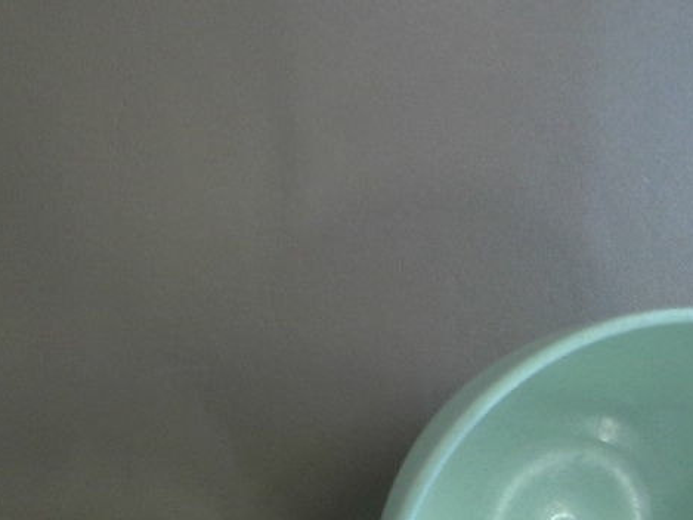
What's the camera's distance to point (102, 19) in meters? 0.182 m
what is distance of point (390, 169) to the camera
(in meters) 0.201 m
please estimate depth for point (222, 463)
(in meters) 0.190 m
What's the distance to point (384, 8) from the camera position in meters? 0.200 m
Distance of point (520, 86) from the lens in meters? 0.210 m
